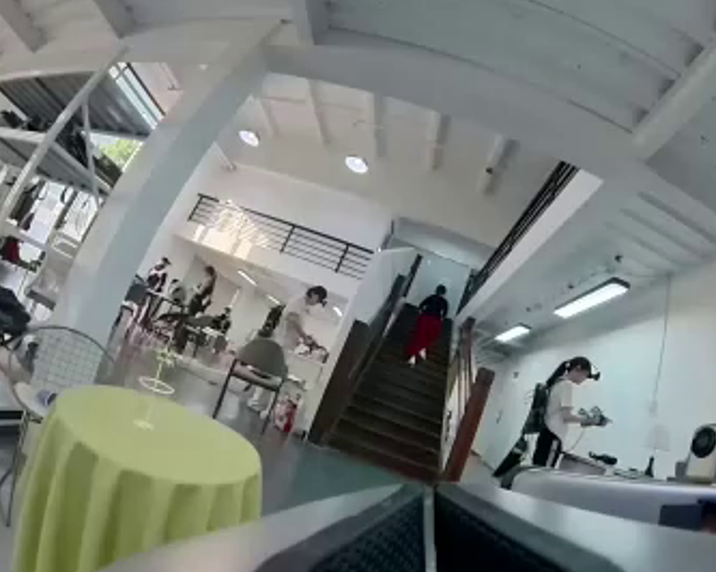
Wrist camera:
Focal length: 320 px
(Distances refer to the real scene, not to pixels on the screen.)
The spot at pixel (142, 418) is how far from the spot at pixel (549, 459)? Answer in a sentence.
Between the spot at pixel (549, 459) and the spot at pixel (142, 418), the distance is 2.52 metres.
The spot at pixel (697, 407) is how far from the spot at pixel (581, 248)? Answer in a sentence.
Between the spot at pixel (581, 248) and the spot at pixel (697, 407), the distance is 1.66 metres.
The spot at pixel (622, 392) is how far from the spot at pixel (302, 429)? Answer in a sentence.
Between the spot at pixel (302, 429) and the spot at pixel (622, 392), the distance is 3.05 metres.
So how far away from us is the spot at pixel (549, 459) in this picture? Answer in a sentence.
Seen from the camera, the spot at pixel (549, 459) lies at a depth of 1.95 metres.
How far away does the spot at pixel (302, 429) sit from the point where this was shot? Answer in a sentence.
The distance between the lens and the spot at pixel (302, 429) is 2.92 metres.
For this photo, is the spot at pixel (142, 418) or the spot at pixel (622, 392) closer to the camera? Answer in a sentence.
Comparing the spot at pixel (142, 418) and the spot at pixel (622, 392), the smaller distance from the camera belongs to the spot at pixel (142, 418).
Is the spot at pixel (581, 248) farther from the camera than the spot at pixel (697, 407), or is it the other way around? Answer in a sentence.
Of the spot at pixel (581, 248) and the spot at pixel (697, 407), the more remote from the camera is the spot at pixel (581, 248).
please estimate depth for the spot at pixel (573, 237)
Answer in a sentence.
From where the picture was taken, the spot at pixel (573, 237) is about 2.15 metres away.
